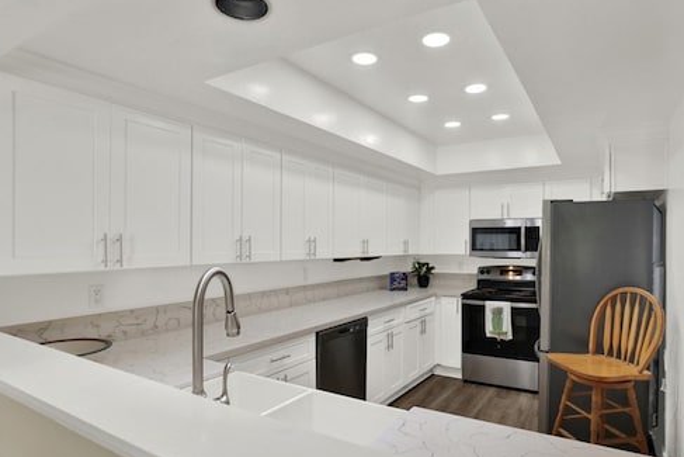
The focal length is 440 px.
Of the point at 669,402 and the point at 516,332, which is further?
the point at 516,332

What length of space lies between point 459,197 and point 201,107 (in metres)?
3.11

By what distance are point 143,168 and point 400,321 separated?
8.43 ft

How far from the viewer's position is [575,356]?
228cm

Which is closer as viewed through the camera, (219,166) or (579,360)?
(579,360)

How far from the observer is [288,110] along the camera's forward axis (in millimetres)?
2563

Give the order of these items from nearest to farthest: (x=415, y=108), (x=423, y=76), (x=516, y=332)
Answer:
(x=423, y=76) < (x=415, y=108) < (x=516, y=332)

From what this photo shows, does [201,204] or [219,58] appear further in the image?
[201,204]

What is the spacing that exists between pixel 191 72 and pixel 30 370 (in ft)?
4.37

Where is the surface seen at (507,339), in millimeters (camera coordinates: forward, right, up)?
(3984, 1560, -1043)

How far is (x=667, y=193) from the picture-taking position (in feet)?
8.14

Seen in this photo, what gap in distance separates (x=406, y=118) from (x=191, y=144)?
5.68ft

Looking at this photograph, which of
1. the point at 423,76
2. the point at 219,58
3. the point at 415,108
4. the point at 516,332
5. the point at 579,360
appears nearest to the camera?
the point at 219,58

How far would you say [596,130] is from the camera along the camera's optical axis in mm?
2760

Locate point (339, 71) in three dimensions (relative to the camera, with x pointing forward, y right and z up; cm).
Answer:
(265, -1, 93)

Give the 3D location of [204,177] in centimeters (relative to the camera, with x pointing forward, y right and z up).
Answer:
(259, -78, 29)

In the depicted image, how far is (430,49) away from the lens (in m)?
2.30

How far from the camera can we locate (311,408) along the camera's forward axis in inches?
64.7

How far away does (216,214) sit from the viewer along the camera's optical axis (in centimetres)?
265

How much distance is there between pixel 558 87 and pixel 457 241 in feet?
9.37

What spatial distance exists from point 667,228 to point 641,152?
0.56 metres

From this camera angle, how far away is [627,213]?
2.42 m

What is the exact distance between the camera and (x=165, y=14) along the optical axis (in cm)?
154
